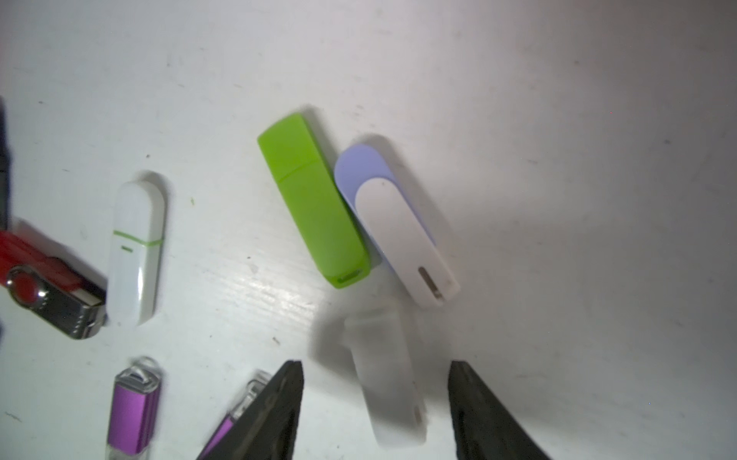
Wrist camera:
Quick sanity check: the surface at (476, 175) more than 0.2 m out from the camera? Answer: nope
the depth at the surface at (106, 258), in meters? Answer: 0.11 m
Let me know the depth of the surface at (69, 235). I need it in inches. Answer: 4 in
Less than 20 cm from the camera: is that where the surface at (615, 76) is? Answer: yep
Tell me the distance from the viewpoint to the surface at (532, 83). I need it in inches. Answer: 3 in
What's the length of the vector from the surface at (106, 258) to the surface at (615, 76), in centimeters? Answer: 20 cm
